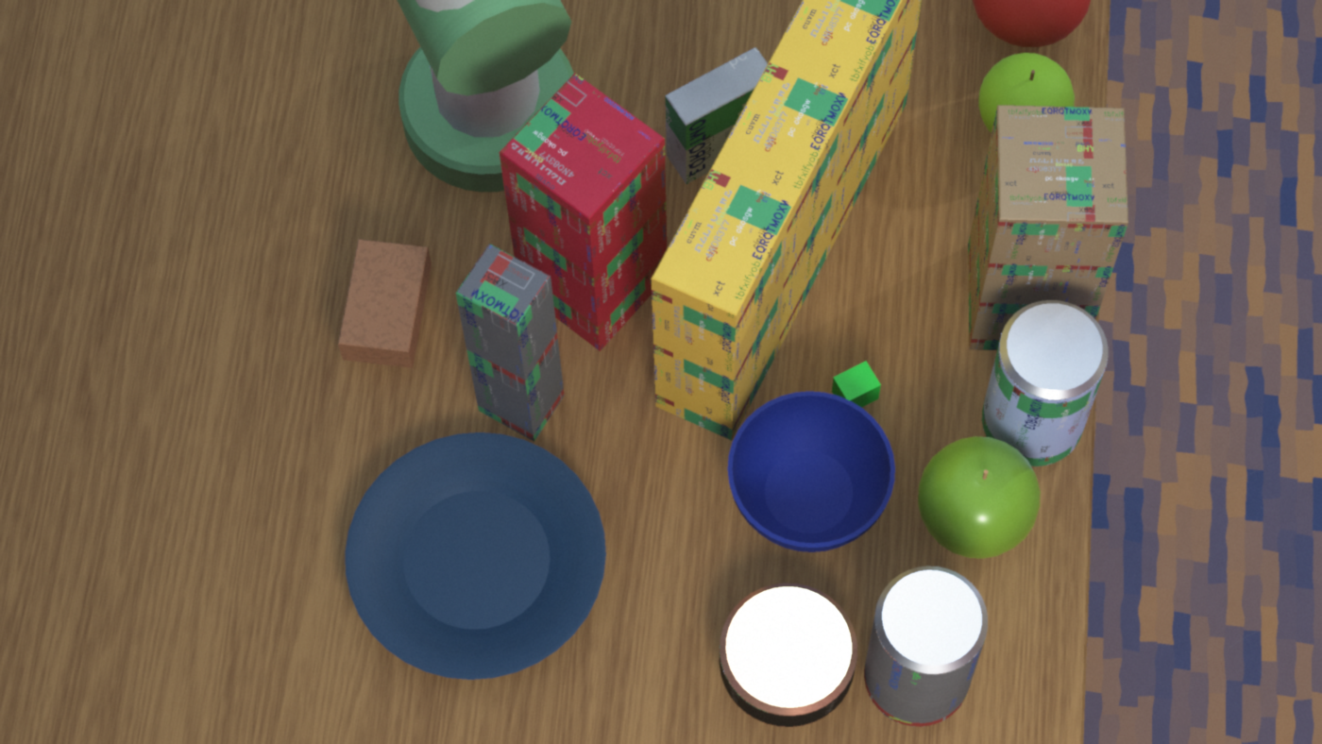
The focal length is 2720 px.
Of the spot at pixel (1314, 179) and the box @ (708, 113), the lower depth value goes to the box @ (708, 113).
Of the pair the spot at pixel (1263, 655) and the can @ (924, 645), the one farther out is the spot at pixel (1263, 655).
Looking through the camera, the spot at pixel (401, 283) is about 1.78 m away.
